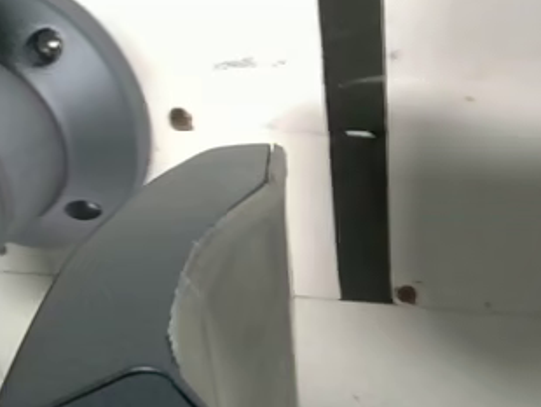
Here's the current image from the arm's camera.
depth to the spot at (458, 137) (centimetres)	21.7
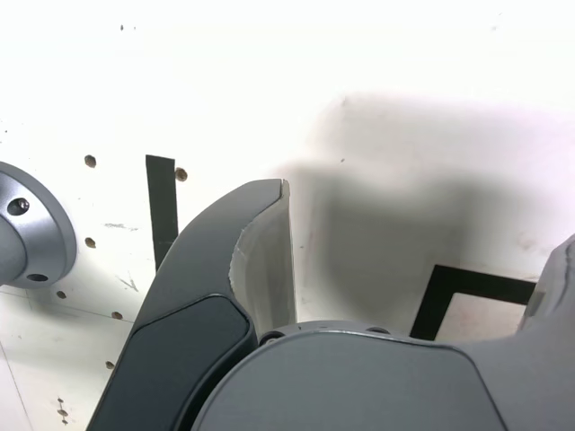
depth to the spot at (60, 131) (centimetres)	22.6
